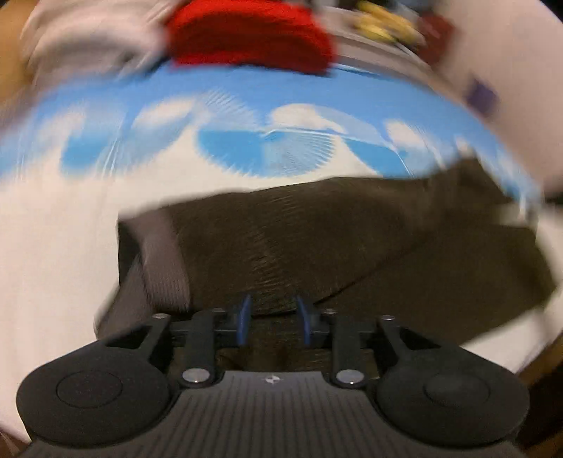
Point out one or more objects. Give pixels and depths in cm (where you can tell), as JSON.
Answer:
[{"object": "pants", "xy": [334, 240]}, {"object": "red blanket", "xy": [250, 35], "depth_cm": 65.5}]

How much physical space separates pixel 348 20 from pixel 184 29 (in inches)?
50.81

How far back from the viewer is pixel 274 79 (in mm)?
673

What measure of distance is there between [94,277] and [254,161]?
29.0cm

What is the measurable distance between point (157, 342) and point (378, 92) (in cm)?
100.9

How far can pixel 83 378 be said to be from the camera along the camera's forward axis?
0.05 metres

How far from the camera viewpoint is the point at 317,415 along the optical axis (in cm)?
4.7

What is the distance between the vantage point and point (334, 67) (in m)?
0.90

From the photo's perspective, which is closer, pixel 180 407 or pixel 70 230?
pixel 180 407

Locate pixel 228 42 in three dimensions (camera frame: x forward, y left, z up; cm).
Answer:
(66.8, 15.0, 61.9)

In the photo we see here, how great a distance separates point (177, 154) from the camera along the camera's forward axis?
388mm

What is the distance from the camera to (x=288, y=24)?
2.052ft

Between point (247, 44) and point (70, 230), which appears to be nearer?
point (70, 230)

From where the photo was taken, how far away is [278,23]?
2.030 ft

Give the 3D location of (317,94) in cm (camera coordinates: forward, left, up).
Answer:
(65.1, -11.7, 39.0)

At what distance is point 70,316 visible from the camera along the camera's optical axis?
0.672 feet

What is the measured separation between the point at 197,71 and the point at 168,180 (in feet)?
1.65

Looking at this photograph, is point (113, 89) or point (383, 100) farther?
point (383, 100)
